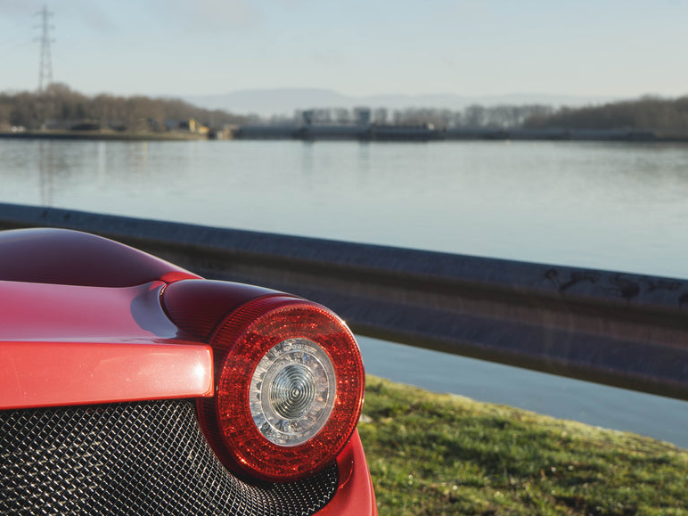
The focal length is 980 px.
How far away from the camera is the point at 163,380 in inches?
50.4

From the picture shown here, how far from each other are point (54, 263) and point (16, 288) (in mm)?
526

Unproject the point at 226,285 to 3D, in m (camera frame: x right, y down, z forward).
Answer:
(-0.18, 0.04, 1.51)

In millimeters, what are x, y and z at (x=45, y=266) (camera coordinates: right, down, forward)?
(-582, 17, 1867)

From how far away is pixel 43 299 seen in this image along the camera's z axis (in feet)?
4.42

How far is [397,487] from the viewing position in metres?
3.92

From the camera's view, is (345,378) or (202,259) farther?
(202,259)

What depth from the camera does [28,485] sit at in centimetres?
119

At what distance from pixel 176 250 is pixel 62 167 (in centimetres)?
3434

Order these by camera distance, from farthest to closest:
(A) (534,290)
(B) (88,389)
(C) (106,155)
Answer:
(C) (106,155) > (A) (534,290) > (B) (88,389)

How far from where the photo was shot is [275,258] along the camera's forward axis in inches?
158

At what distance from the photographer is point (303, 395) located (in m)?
1.42

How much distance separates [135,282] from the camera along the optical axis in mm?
1726

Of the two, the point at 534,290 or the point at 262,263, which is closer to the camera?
the point at 534,290

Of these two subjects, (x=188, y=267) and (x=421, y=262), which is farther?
(x=188, y=267)

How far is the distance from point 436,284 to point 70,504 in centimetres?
232

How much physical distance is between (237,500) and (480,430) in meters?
3.64

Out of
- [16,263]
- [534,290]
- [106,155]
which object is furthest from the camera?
[106,155]

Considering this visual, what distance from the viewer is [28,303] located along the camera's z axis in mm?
1312

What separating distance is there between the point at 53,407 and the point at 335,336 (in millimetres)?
432

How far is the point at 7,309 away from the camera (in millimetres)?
1262

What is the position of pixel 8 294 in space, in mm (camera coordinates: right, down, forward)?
(-464, 50, 1323)

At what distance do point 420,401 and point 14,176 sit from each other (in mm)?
24252
